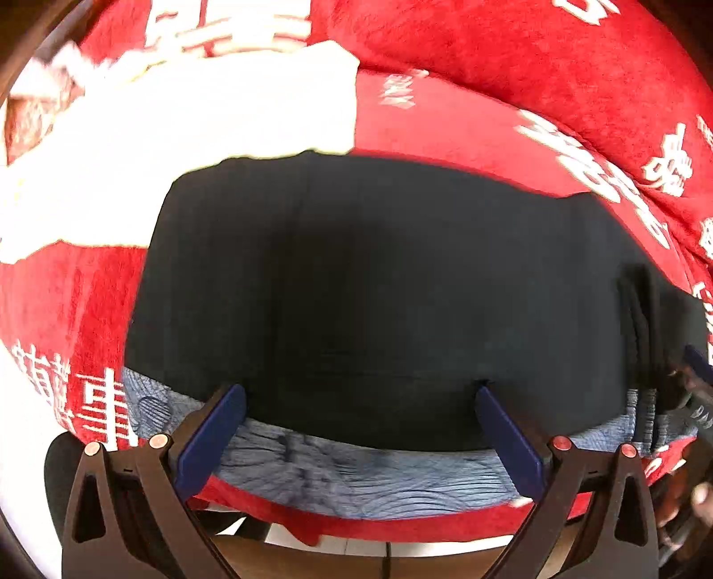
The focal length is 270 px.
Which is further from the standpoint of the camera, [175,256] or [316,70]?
[316,70]

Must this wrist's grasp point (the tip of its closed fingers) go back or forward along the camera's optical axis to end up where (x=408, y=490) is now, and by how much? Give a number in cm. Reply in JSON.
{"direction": "back", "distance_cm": 2.2}

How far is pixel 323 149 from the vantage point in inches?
6.80

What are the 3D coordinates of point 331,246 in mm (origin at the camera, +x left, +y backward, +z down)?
(13, -129, -27)

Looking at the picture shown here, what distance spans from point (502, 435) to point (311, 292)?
0.100 m

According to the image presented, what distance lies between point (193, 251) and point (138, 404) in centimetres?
9.4

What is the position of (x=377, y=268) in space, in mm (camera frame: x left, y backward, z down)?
(-9, -127, -16)

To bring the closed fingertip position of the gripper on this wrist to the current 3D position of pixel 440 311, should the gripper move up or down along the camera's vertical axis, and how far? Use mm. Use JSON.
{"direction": "up", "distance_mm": 32}

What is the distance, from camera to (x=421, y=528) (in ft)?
0.355

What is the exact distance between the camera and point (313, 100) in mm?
205

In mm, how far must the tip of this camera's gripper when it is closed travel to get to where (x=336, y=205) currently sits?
86

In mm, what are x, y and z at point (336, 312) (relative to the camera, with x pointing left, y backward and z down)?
(10, -122, 4)

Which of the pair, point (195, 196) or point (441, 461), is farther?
point (195, 196)

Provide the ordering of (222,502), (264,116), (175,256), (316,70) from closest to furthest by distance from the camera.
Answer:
(222,502) < (175,256) < (264,116) < (316,70)

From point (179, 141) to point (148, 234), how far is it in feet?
0.314

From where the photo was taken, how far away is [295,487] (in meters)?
0.108

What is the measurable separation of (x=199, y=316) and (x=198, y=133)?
0.167m

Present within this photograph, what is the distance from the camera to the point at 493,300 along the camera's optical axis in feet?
0.405

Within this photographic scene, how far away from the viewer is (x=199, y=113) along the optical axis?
0.181 meters

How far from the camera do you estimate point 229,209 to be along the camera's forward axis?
0.134 m

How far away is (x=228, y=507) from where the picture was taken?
4.14 inches

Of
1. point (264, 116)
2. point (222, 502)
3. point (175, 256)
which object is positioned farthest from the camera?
point (264, 116)

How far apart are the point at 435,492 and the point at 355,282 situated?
111mm

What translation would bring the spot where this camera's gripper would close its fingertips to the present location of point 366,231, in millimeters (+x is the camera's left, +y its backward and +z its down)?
(-4, 0, -70)

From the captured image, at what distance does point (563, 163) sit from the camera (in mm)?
220

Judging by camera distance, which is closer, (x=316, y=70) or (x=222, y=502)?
(x=222, y=502)

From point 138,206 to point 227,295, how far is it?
4.54 inches
